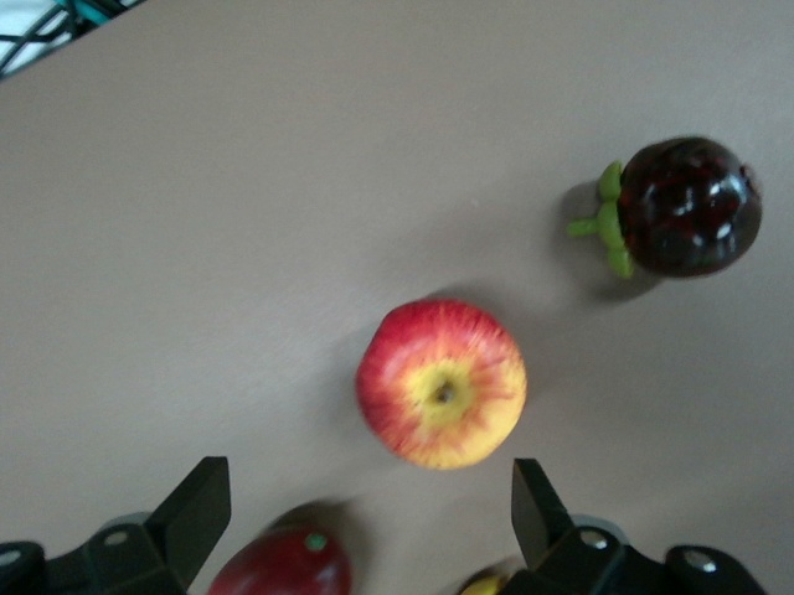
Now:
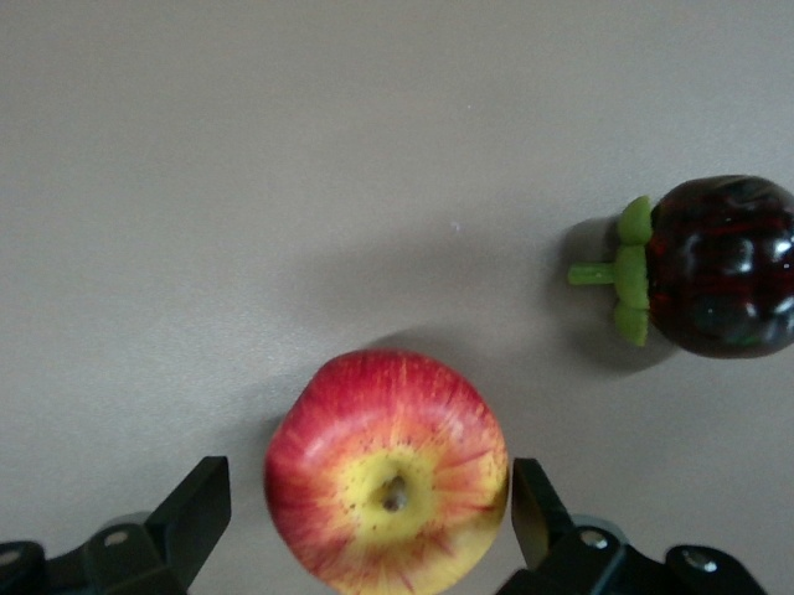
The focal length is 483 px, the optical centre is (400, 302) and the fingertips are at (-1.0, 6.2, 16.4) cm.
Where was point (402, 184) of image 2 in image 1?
[430, 175]
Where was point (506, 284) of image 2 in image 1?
[520, 242]
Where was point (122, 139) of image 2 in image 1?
[220, 173]
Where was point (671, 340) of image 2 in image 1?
[651, 270]
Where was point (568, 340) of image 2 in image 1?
[574, 279]
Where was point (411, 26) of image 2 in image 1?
[422, 51]
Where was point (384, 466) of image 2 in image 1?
[436, 375]
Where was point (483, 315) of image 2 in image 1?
[504, 268]
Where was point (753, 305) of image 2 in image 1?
[699, 235]
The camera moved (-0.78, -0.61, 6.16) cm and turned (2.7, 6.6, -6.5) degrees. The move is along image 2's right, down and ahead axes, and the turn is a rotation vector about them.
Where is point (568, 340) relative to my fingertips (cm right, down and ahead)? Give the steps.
In image 1: (574, 279)
Lens distortion: small
With the camera's turn undone = (574, 279) rotated by (-2.7, -6.6, 6.5) degrees = (514, 318)
Parallax in x = 514 - 568 = -54 px
Pixels from centre = 514 - 400 = 114 px
Depth = (focal length · move right - pixels from centre · move ahead) / parallax = (483 · (-0.78) - 114 · 6.16) / (-54) = (-376.74 - 702.24) / (-54) = -1078.98 / (-54) = 20.0 cm
Right of the camera = (x - centre x) · depth / focal length = (568 - 400) · 20.0 / 483 = 7.0 cm
Down from the camera = (y - centre y) · depth / focal length = (340 - 302) · 20.0 / 483 = 1.6 cm
From the fingertips = (right, down, depth) - fingertips = (7.0, 1.6, 20.0) - (-1.0, 6.2, 16.4) = (8.0, -4.6, 3.6) cm
If I closed now, would that point be between the fingertips? no
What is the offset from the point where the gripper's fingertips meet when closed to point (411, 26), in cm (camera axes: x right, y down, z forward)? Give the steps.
In image 1: (422, 51)
Lens distortion: small
With the camera's turn undone = (422, 51) rotated by (-2.7, -6.6, 6.5) degrees = (393, 81)
Parallax in y = 81 - 26 = 55 px
Pixels from centre = 81 - 302 = -221 px
Depth = (focal length · move down - pixels from centre · move ahead) / parallax = (483 · (-0.61) - (-221) · 6.16) / 55 = (-294.63 - (-1361.36)) / 55 = 1066.73 / 55 = 19.4 cm
Right of the camera ≈ 0.4 cm
Down from the camera ≈ -11.3 cm
From the fingertips = (right, down, depth) - fingertips = (0.4, -11.3, 19.4) - (-1.0, 6.2, 16.4) = (1.4, -17.5, 3.0) cm
If I closed now, would that point be between the fingertips? no
